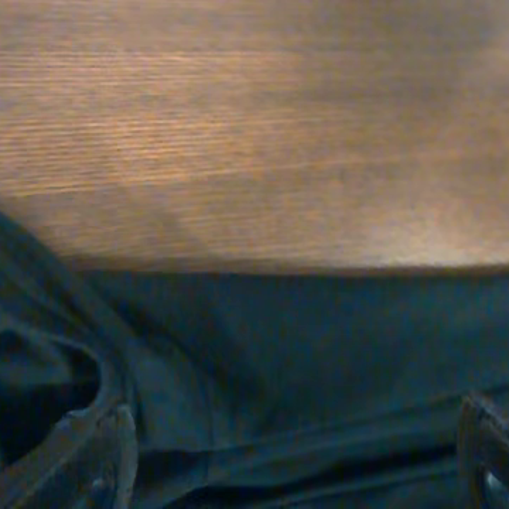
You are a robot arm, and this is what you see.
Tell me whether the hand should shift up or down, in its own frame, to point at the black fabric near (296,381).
Move down.
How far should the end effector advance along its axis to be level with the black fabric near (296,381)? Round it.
Estimated 11 cm.
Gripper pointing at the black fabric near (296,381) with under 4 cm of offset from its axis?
no
